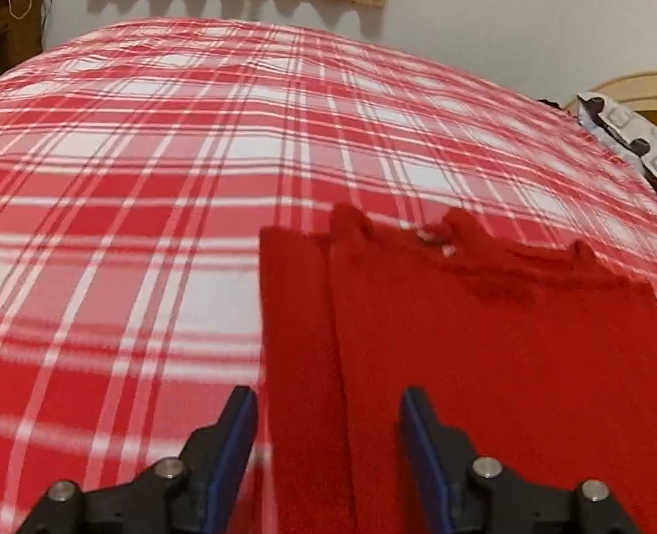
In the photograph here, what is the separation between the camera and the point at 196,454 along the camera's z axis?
81 millimetres

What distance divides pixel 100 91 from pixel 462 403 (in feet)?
1.615

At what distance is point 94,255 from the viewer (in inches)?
7.59

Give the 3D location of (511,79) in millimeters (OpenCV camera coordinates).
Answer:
(1050, -1110, 1811)

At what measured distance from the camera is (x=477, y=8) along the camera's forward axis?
1549mm

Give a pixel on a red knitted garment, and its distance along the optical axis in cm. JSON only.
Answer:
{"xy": [511, 347], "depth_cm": 20.0}

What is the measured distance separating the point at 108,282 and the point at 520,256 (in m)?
0.295

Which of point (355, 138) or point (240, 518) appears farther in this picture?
point (355, 138)

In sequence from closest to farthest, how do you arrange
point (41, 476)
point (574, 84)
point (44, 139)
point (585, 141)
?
point (41, 476), point (44, 139), point (585, 141), point (574, 84)

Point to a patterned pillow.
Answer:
[640, 143]

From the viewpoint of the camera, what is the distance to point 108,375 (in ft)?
0.475

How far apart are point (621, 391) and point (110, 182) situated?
395mm

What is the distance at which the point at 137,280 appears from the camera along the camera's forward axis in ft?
0.615

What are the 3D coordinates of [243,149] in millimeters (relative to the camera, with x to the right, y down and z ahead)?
(-72, -101, 307)

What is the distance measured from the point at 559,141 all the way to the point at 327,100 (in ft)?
1.906

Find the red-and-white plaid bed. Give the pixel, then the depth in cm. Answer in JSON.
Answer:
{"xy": [90, 200], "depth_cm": 22.5}

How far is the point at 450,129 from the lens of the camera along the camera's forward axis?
1.618 feet

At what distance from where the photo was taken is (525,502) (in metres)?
0.061

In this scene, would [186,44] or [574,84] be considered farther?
[574,84]

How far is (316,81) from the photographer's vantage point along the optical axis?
518mm
